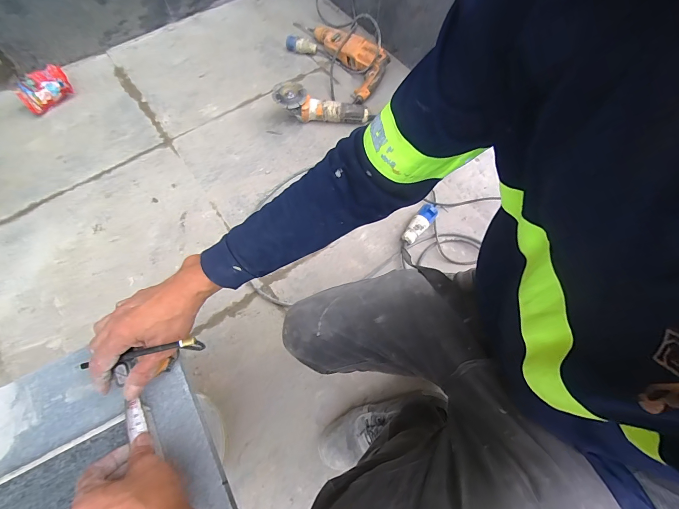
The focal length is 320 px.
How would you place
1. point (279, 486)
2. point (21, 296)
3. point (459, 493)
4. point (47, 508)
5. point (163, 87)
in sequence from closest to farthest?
point (459, 493)
point (47, 508)
point (279, 486)
point (21, 296)
point (163, 87)

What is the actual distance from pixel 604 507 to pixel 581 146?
384 millimetres

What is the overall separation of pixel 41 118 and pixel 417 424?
1482 mm

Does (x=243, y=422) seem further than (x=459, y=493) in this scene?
Yes

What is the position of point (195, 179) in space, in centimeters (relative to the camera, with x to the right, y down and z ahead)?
(-44.6, -23.2, 100.4)

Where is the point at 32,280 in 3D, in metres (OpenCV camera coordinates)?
(-0.817, 0.069, 0.865)

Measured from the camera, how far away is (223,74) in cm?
121.8

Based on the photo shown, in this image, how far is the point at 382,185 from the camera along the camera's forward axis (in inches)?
13.98

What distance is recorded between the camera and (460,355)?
42.4 cm

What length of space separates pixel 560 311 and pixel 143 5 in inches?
65.85

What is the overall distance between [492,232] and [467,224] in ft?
1.725

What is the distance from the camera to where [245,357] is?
783 mm

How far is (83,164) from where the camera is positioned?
3.413 ft

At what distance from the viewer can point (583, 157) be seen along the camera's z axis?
0.197 meters

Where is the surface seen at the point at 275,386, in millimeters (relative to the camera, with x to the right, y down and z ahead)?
(-148, 307, 753)

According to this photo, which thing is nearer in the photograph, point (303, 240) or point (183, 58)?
point (303, 240)

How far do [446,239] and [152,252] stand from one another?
815mm

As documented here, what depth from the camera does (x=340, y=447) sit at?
0.647 m

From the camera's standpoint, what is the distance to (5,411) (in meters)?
0.414

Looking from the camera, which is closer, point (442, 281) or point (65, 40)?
point (442, 281)

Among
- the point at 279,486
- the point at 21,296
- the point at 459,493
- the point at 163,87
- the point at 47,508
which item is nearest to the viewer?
the point at 459,493

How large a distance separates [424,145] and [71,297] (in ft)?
3.206

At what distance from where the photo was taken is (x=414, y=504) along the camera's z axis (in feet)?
0.994
